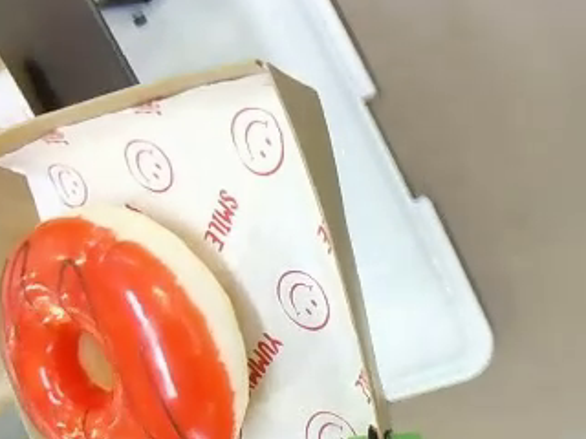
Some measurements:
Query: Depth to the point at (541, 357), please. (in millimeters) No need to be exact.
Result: 605 millimeters.
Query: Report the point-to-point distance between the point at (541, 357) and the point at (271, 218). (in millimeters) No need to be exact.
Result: It's about 522 millimeters.
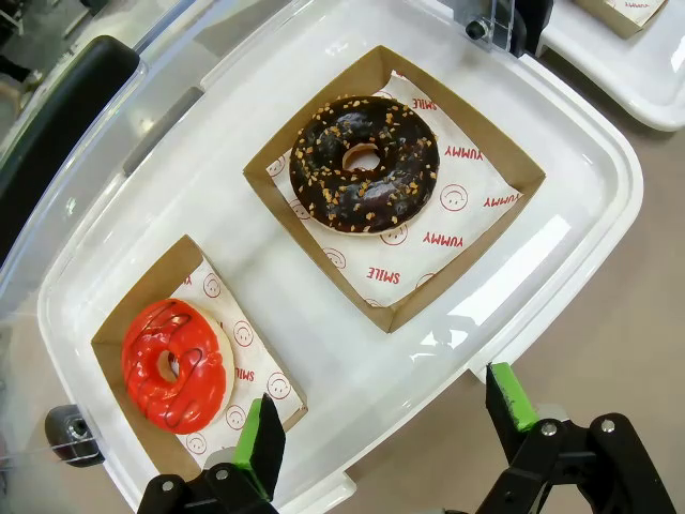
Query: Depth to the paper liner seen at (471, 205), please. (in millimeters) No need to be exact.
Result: 237 millimeters.
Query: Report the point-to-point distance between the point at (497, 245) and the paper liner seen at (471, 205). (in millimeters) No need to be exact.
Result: It's about 31 millimeters.
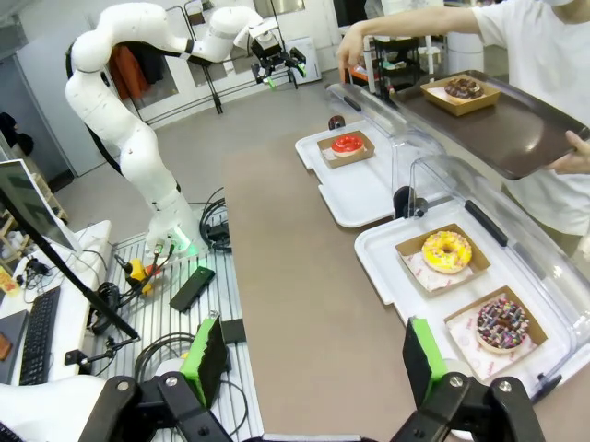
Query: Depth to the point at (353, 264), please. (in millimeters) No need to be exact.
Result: 660 millimeters.
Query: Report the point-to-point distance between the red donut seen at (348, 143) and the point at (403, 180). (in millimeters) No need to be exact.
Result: It's about 298 millimeters.
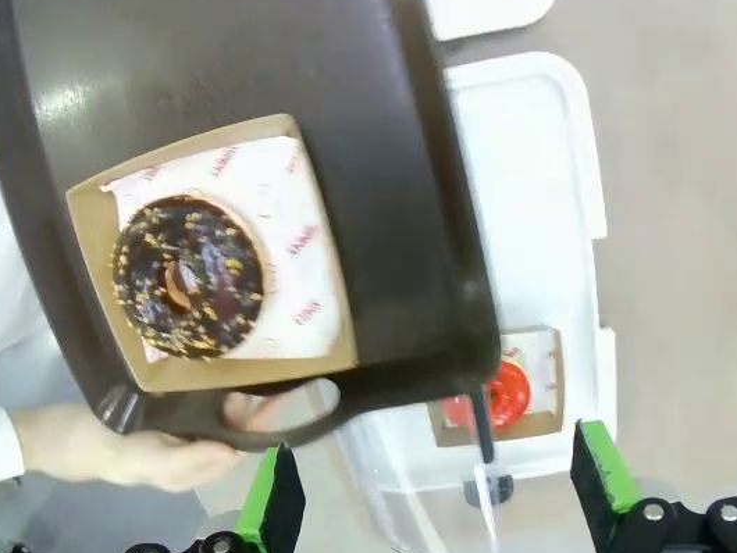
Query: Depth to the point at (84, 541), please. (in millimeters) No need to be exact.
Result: 2338 millimeters.
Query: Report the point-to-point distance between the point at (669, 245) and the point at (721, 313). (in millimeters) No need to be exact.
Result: It's about 114 millimeters.
